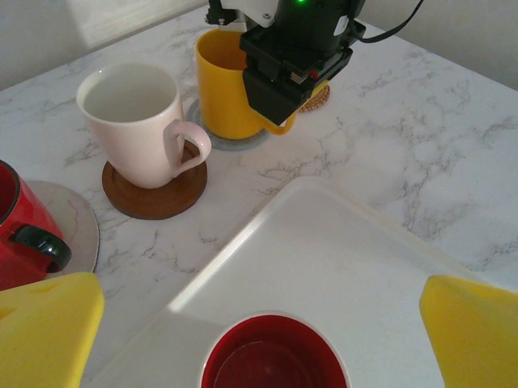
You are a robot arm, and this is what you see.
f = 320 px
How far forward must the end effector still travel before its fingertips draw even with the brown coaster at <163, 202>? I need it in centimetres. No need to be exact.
20 cm in the pointing direction.

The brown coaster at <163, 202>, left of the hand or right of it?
Left.

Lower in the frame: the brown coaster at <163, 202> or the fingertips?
In the frame, the fingertips appear lower than the brown coaster at <163, 202>.

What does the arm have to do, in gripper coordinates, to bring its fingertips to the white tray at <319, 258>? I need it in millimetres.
The TCP reaches the white tray at <319, 258> after a tool-frame translation of 54 mm to the right, 130 mm down and 164 mm forward.

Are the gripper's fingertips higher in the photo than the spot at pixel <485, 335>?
Yes.

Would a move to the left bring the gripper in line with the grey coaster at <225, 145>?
Yes

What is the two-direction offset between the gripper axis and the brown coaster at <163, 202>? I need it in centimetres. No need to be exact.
Move the gripper 10 cm to the left and 9 cm down.

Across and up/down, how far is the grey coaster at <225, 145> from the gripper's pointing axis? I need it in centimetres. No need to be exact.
The alignment correction needed for the grey coaster at <225, 145> in the end effector's frame is 4 cm to the left and 6 cm down.

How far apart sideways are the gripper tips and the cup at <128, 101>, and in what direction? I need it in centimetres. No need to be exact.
Probably 12 cm to the left.

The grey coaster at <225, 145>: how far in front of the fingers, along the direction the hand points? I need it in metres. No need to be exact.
Around 0.28 m to go.

